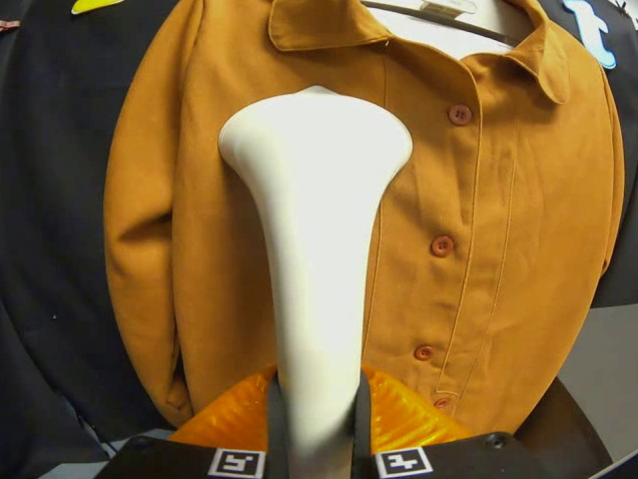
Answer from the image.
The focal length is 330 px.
Q: Length of the straight line joining the steamer seen at (314, 258) and the point at (219, 367)?
A: ~150 millimeters
Q: How much distance lies between the shirt seen at (505, 237) and the point at (297, 82), point to point?
A: ~182 millimeters
Q: Could you estimate how far the steamer seen at (314, 258) is from the camera?
A: ~118 millimeters
Q: If you measured from the camera, would the shirt seen at (505, 237) or the point at (297, 82) be closer?
A: The point at (297, 82)
Q: depth of the point at (209, 126)
A: ~174 millimeters
